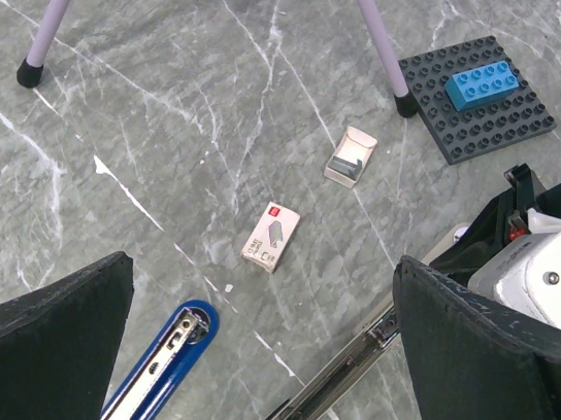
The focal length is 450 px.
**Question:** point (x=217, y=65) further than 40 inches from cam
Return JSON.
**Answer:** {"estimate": false}

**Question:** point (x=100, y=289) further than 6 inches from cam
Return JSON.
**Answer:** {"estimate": false}

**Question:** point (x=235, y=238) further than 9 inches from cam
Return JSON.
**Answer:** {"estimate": true}

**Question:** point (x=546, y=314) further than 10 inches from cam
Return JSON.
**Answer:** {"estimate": false}

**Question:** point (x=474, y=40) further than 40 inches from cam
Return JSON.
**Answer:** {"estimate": false}

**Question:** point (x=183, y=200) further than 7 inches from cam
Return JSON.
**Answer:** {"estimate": true}

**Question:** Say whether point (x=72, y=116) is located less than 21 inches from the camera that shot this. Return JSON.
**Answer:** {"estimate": true}

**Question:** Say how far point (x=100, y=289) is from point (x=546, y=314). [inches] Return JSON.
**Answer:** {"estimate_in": 6}

